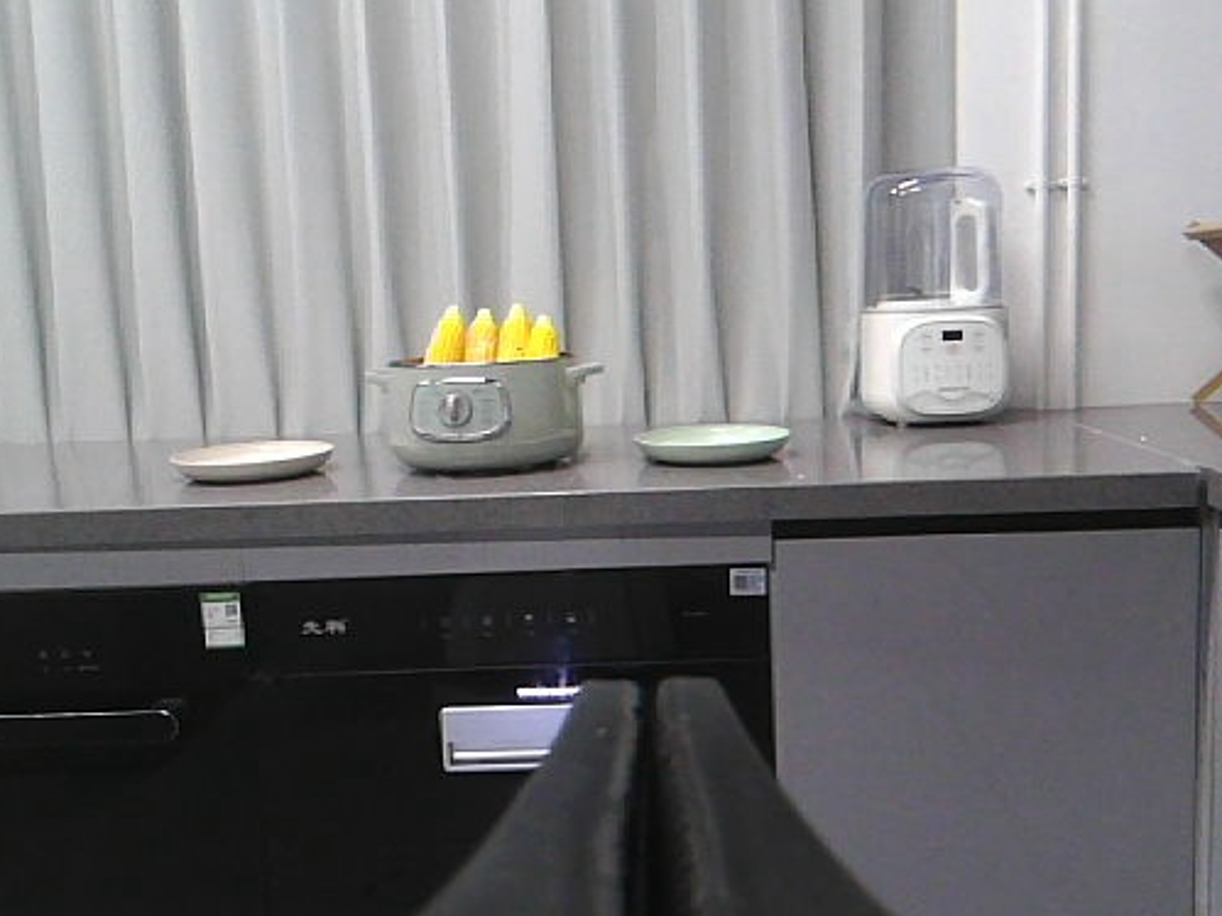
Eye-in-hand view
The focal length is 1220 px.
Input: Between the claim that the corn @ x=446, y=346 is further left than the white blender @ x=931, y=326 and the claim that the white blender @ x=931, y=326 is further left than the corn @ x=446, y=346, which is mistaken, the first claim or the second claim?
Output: The second claim.
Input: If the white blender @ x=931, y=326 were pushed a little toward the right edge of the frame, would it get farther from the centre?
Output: Yes.
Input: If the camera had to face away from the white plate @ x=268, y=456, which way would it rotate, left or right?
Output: Right.
